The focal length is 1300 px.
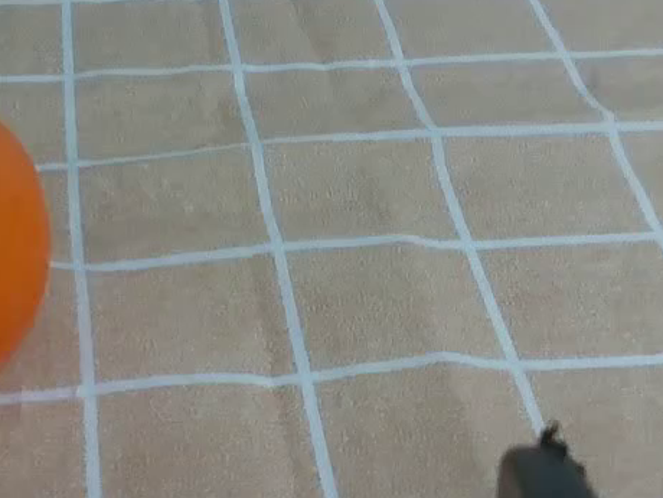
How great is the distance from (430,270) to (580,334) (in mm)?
37

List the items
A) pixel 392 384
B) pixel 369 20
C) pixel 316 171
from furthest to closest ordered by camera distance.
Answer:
pixel 369 20 > pixel 316 171 > pixel 392 384

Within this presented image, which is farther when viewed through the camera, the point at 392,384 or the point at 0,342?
the point at 392,384

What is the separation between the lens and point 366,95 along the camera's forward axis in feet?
1.220

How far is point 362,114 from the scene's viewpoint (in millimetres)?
364

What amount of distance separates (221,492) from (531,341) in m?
0.084

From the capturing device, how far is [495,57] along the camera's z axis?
39.1 centimetres

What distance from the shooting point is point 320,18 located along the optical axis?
1.311ft

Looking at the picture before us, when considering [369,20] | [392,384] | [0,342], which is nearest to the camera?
[0,342]

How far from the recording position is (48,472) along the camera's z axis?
0.264 m

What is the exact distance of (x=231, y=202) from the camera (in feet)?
1.089

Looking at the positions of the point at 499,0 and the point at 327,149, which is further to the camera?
the point at 499,0

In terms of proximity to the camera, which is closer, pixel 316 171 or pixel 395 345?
pixel 395 345

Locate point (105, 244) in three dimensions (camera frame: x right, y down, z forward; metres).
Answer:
(-0.055, -0.001, 0.317)

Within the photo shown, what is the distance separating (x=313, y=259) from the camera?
1.047 ft

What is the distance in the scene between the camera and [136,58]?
376 mm

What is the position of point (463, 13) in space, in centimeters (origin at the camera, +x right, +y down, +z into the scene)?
(4.0, -7.2, 40.7)

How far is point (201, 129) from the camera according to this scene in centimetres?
35.4

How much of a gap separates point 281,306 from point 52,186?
0.234 ft

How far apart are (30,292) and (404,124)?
0.462ft

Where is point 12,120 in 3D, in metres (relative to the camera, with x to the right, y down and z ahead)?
(-0.087, -0.035, 0.349)

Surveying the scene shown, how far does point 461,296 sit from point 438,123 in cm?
6.7

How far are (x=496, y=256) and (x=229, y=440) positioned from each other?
0.089 m
